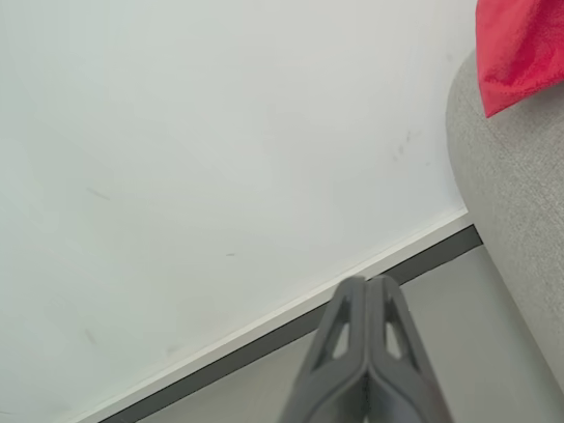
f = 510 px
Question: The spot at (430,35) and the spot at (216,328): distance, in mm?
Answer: 540 millimetres

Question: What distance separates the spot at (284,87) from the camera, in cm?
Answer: 62.3 centimetres

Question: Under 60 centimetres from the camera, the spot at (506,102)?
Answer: yes

